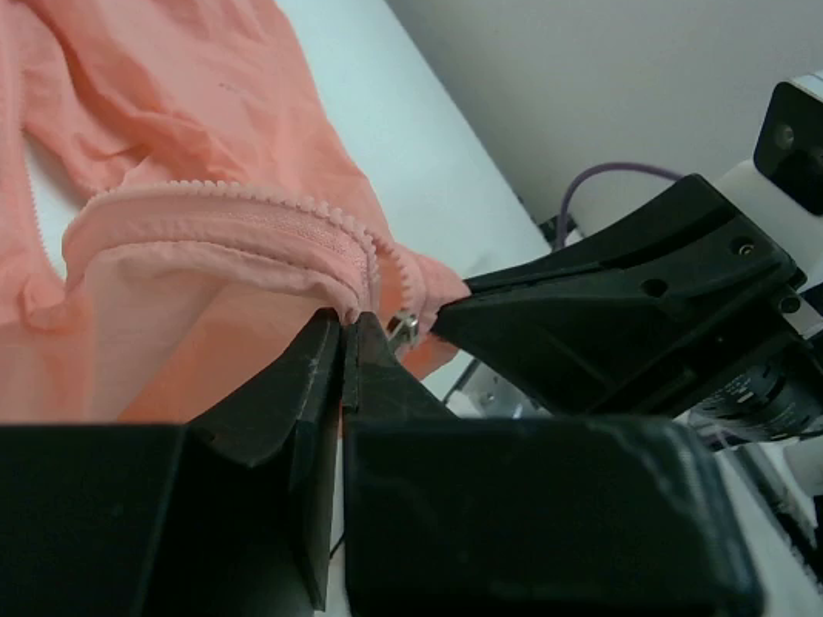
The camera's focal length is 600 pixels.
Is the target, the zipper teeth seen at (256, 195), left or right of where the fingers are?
left
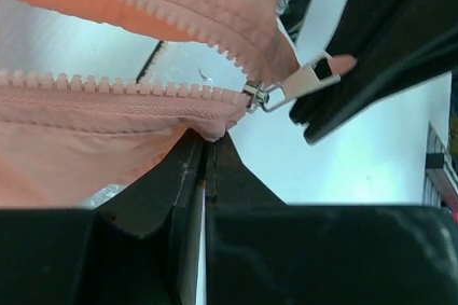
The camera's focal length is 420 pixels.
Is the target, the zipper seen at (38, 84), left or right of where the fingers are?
left
